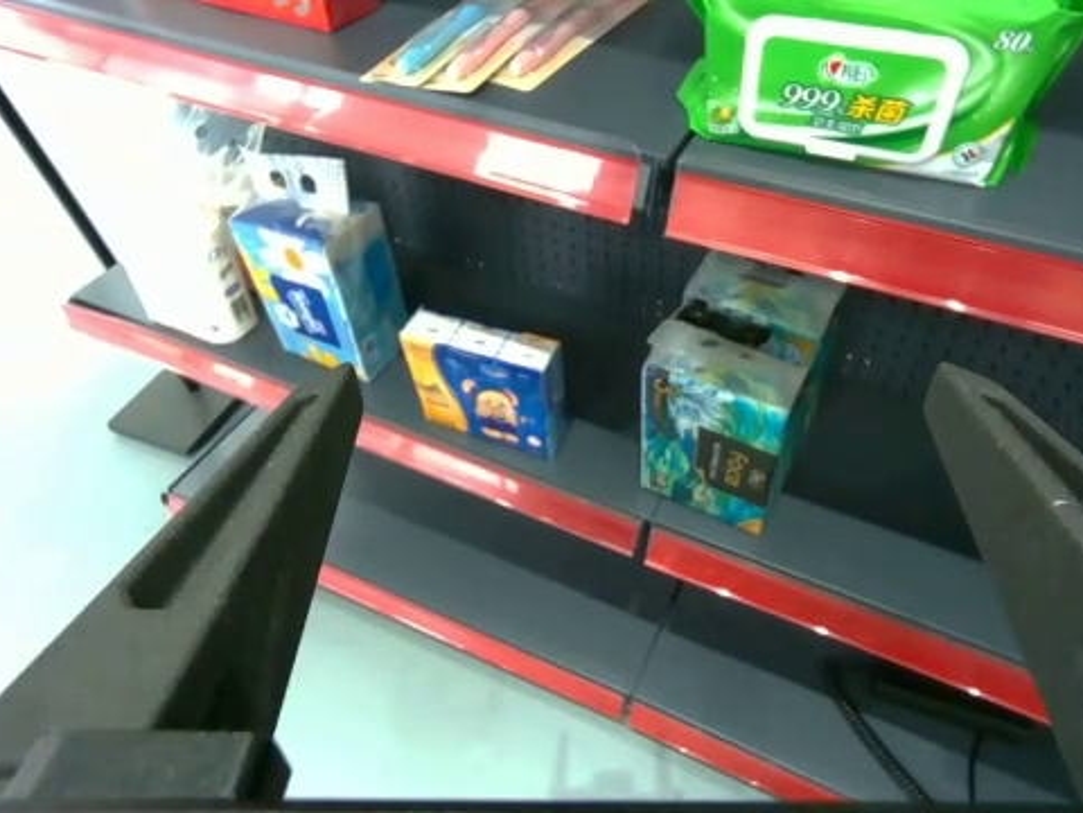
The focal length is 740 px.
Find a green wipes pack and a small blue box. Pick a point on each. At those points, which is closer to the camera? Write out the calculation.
Green wipes pack: at (881, 82), depth ≈ 39.1 cm
Small blue box: at (314, 251), depth ≈ 73.9 cm
Depths: 39.1 < 73.9
Closer to the camera: green wipes pack
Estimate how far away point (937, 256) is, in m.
0.402
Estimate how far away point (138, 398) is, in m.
1.527
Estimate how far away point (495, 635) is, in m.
1.026
